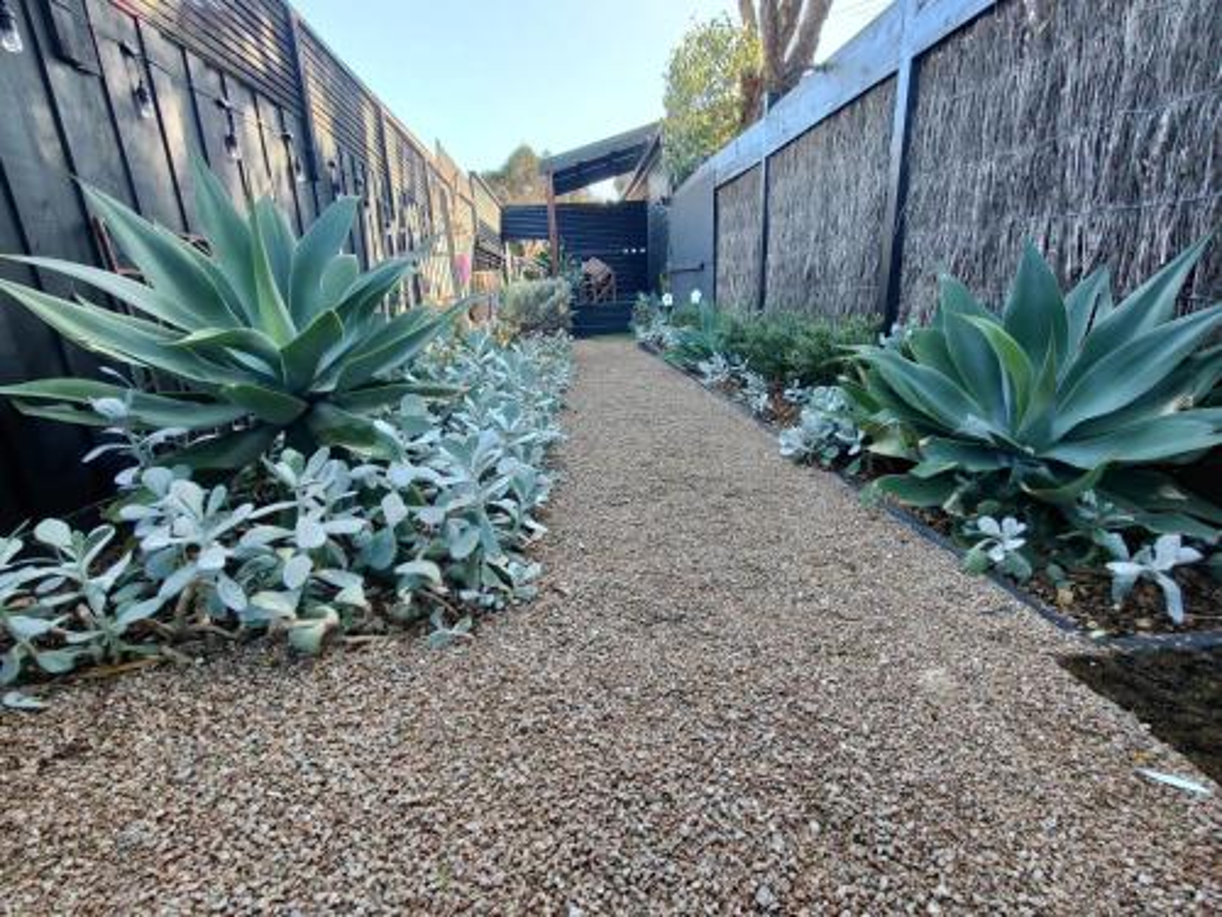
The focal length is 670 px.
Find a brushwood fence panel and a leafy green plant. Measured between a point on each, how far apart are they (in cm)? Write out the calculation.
Brushwood fence panel: at (829, 211), depth ≈ 411.2 cm
Leafy green plant: at (795, 346), depth ≈ 375.0 cm
Offset across the image ≈ 94.2 cm
Depth offset = 411.2 - 375.0 = 36.2 cm
Total distance = √(offset across the image² + depth offset²) = √(94.2² + 36.2²) = 100.9 cm
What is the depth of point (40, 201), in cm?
217.9
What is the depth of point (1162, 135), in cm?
220.3
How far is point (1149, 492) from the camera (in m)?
2.09
